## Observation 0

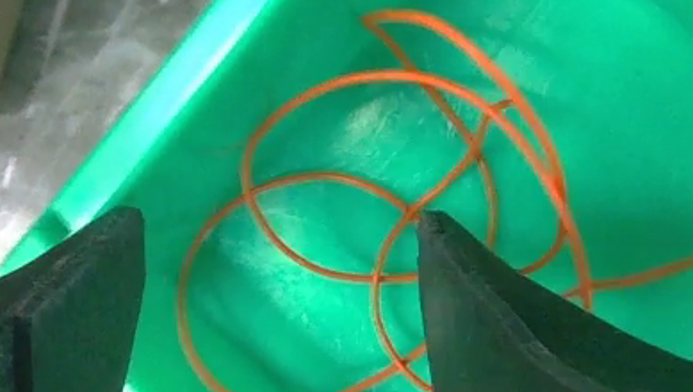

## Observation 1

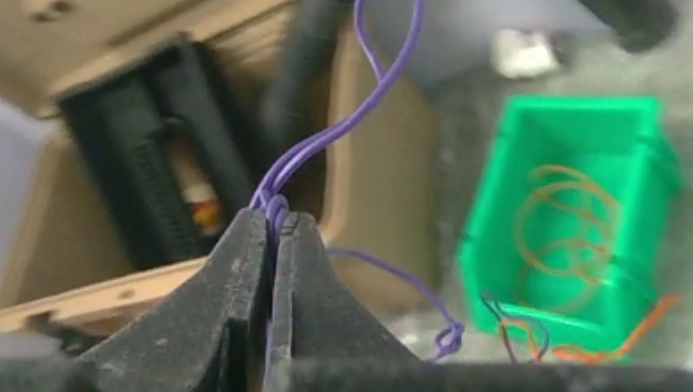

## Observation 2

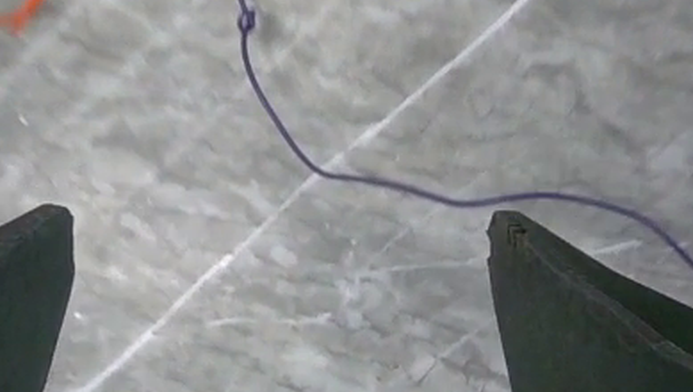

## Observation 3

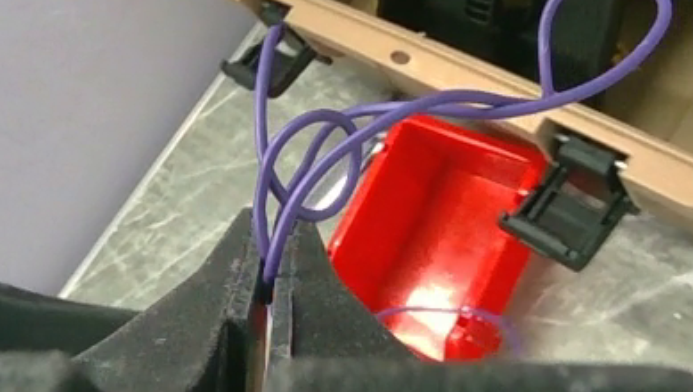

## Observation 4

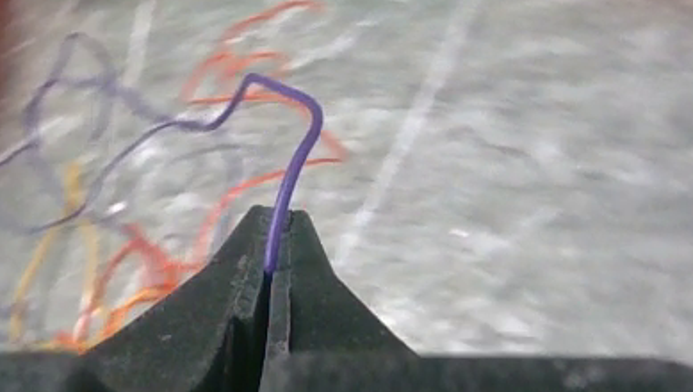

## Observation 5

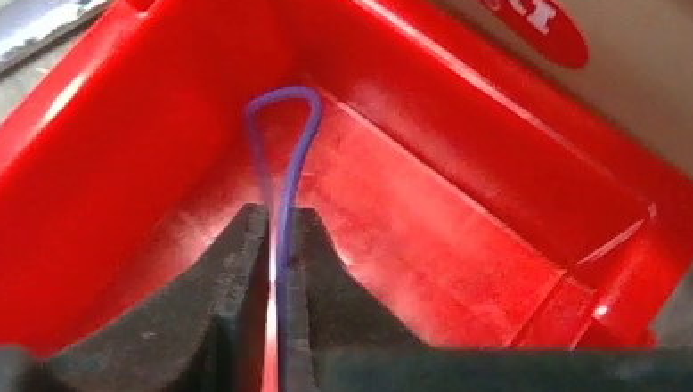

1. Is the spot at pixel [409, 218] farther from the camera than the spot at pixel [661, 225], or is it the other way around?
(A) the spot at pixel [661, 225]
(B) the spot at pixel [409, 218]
(B) the spot at pixel [409, 218]
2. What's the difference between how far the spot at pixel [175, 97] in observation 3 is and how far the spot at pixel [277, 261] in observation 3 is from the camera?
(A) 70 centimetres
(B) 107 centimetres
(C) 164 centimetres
(A) 70 centimetres
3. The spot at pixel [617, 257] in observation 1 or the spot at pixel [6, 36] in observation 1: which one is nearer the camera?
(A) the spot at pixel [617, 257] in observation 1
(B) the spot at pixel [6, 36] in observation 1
(A) the spot at pixel [617, 257] in observation 1
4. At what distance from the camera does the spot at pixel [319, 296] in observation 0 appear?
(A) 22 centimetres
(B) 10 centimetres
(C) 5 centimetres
(A) 22 centimetres
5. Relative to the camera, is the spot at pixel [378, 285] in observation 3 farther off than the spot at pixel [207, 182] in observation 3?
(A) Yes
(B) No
(B) No
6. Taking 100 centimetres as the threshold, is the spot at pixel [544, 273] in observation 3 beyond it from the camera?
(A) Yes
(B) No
(B) No
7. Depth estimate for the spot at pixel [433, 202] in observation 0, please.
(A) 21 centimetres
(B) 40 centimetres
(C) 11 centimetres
(A) 21 centimetres
